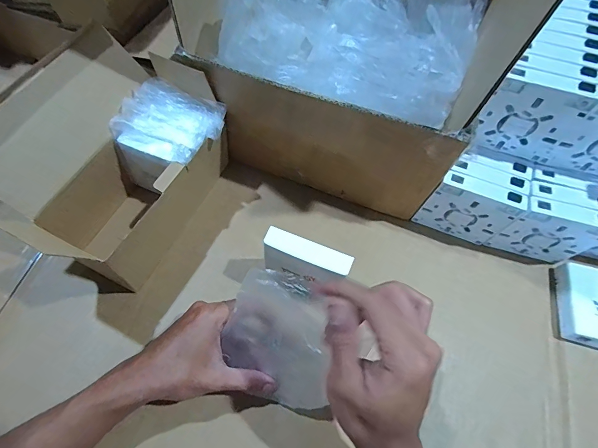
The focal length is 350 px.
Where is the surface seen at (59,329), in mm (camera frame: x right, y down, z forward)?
(-266, 118, 361)

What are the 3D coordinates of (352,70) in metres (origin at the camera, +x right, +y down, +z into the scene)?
(0.052, -0.159, 0.378)

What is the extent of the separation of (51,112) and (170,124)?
0.120 metres

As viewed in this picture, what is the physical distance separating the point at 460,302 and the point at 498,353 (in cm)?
6.0

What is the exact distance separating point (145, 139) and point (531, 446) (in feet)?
1.628

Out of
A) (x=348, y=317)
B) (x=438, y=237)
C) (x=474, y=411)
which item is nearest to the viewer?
(x=348, y=317)

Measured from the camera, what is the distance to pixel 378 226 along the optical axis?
18.21 inches

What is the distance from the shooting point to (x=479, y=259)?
1.485 feet

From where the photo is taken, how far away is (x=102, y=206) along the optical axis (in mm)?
396

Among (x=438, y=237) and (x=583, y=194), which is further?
(x=438, y=237)

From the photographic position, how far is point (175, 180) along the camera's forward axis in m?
0.358

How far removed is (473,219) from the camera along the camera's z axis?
1.425 feet

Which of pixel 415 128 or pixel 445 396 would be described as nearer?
pixel 415 128

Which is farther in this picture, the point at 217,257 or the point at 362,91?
the point at 217,257

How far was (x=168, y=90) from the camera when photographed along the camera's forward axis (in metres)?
0.386

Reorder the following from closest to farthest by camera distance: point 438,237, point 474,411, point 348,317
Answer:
point 348,317 < point 474,411 < point 438,237

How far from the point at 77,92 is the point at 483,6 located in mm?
519

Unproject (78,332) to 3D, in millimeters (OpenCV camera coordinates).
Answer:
(-245, 121, 364)

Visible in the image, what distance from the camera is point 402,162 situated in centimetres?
38.3

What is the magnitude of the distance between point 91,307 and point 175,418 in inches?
6.04

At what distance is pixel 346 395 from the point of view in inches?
9.24

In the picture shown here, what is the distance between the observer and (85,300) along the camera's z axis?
37.5 centimetres

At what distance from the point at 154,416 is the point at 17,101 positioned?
1.089 ft
